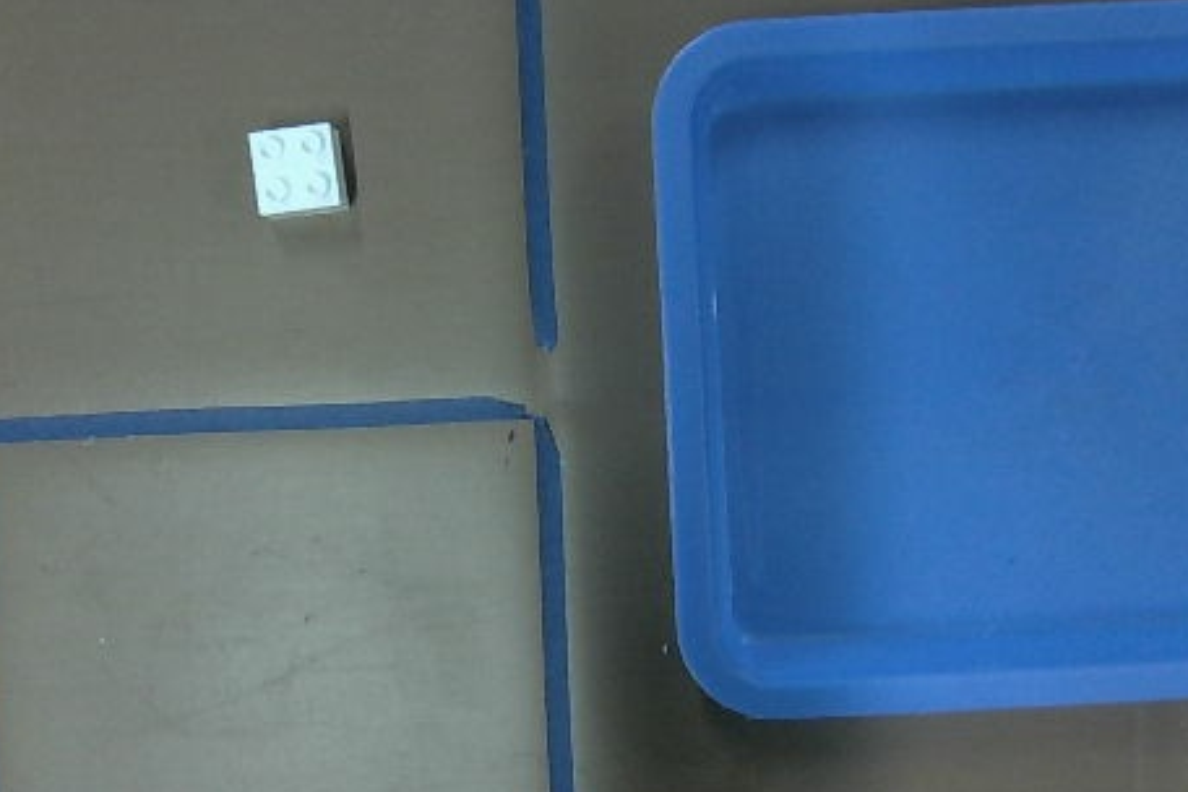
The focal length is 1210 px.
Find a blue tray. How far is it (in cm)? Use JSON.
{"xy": [1019, 280], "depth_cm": 48.4}
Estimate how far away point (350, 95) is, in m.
0.483
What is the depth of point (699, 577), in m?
0.460
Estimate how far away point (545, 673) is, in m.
0.497
